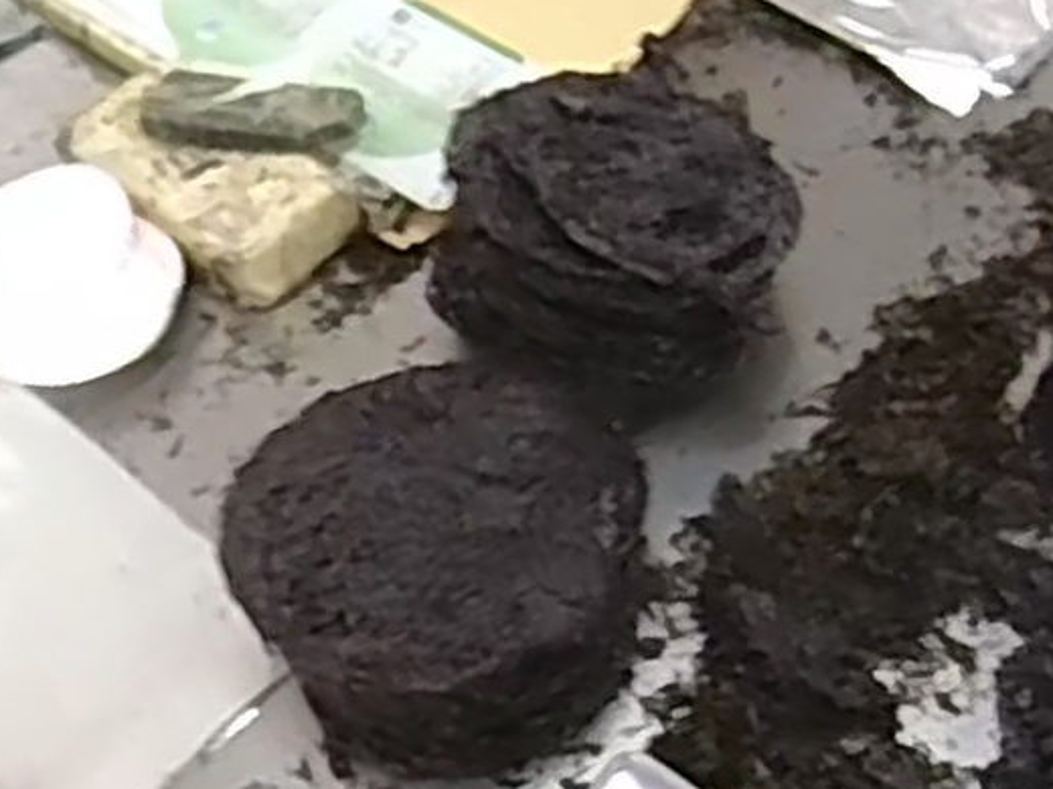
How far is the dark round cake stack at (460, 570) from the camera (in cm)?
84.2
